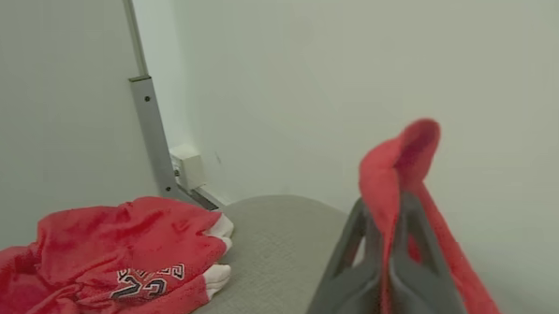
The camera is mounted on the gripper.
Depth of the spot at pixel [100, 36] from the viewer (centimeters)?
The camera is 100.8 cm from the spot at pixel [100, 36].
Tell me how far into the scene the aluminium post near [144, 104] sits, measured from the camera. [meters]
It's about 1.076 m away.
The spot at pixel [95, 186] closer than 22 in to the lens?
No.
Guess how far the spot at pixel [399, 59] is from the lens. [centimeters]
I'd estimate 57.1 cm.
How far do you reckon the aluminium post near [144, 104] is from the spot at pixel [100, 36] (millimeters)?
Somewhere around 149 mm.
